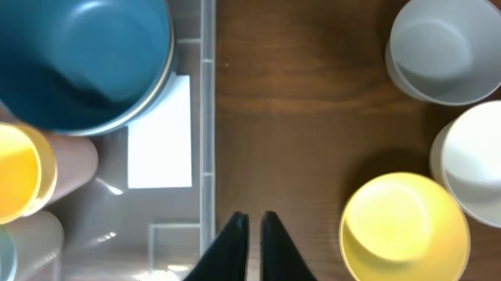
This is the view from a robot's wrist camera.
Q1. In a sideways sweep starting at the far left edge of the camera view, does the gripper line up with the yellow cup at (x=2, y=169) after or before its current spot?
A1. before

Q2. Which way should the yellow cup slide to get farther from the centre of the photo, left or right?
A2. left

